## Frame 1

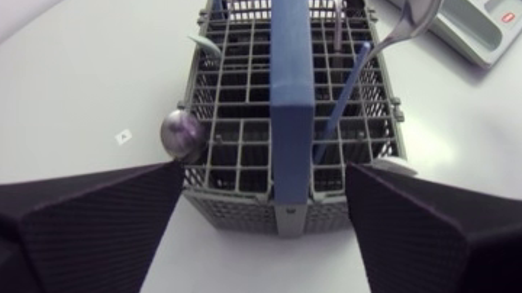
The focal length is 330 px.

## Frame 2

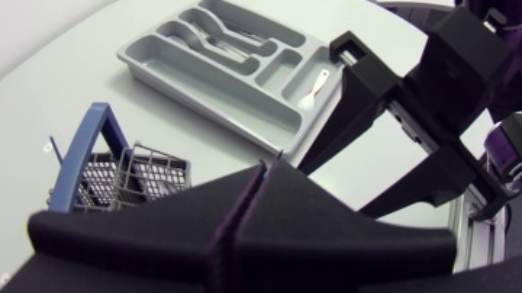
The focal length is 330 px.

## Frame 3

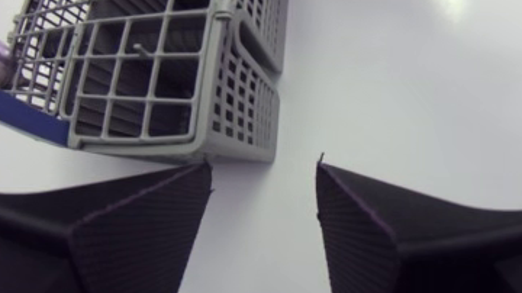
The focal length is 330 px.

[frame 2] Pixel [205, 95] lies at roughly 22.3 inches from the camera.
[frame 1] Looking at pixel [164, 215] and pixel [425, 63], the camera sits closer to pixel [164, 215].
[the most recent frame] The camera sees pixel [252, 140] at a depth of 6.9 inches.
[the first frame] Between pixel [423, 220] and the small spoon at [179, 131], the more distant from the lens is the small spoon at [179, 131].
